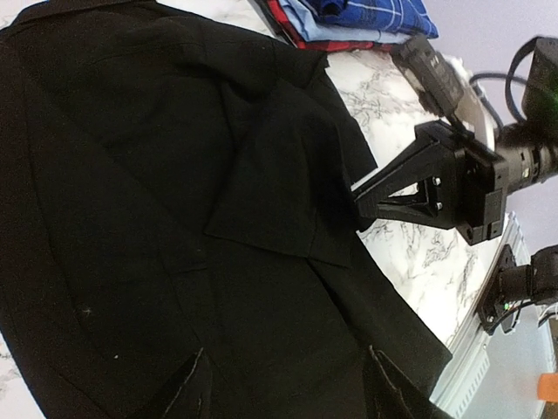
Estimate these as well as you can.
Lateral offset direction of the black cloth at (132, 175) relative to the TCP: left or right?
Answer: left
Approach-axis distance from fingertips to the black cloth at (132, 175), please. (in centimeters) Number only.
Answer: 14.5
